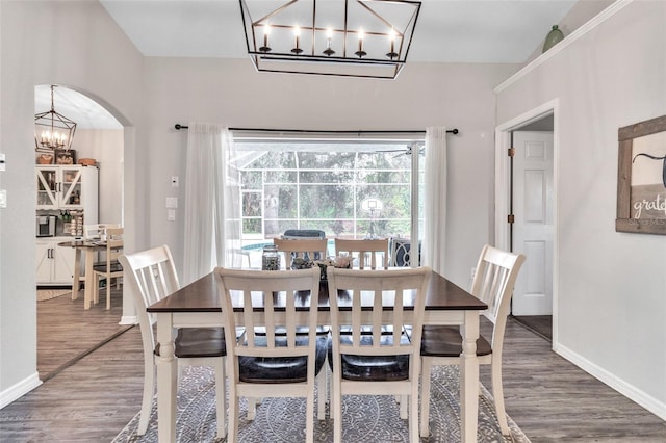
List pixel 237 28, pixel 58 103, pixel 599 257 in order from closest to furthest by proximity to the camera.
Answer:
pixel 599 257 < pixel 237 28 < pixel 58 103

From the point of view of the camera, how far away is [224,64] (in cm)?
383

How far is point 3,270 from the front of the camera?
211 cm

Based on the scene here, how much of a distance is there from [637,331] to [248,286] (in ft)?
7.84

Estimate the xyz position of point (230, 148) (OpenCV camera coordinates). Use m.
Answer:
(-1.09, -0.78, 3.79)

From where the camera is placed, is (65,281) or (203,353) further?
(65,281)

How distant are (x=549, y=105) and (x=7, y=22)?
12.8ft

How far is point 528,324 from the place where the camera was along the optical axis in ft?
11.8

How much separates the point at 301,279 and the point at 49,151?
5602 mm

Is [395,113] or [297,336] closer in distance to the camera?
[297,336]

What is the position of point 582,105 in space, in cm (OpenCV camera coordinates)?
(188, -87, 270)

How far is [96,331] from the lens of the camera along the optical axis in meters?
3.36

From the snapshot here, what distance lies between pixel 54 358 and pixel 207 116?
256 cm

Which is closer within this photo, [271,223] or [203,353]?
[203,353]

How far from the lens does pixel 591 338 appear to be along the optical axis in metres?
2.59

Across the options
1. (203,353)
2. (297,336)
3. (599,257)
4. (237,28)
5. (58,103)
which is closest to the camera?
(203,353)

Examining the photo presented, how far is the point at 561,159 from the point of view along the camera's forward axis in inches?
116

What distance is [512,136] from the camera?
380 centimetres

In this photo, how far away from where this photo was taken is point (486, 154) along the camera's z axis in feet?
12.9

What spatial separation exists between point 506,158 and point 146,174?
3.84 meters

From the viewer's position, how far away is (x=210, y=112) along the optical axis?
3.84 metres

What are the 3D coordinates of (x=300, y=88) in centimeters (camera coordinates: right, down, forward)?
(-35, -143, 386)

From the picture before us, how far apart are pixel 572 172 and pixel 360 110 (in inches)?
82.3
